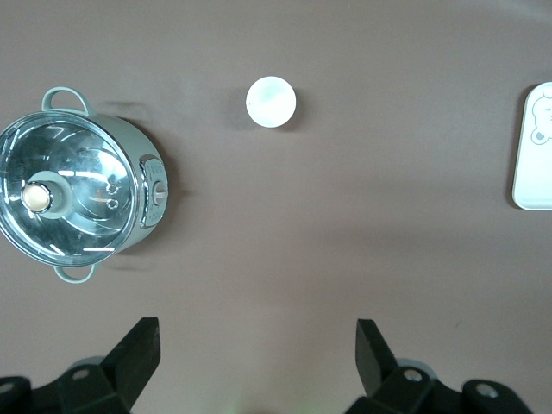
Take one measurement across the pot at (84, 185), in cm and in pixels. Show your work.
Physical span ≈ 26.5 cm
Edges: (14, 244), (132, 126)
Span in the image = √((132 - 14)² + (244 - 126)²) = 167 px
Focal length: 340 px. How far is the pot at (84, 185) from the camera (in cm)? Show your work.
Distance = focal length × physical span / span in the image = 340 × 26.5 / 167 = 54.0 cm
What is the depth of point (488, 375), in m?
0.682
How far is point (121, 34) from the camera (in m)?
0.588
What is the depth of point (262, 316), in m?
0.681
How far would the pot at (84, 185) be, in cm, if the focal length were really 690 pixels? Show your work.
Distance = focal length × physical span / span in the image = 690 × 26.5 / 167 = 109.5 cm
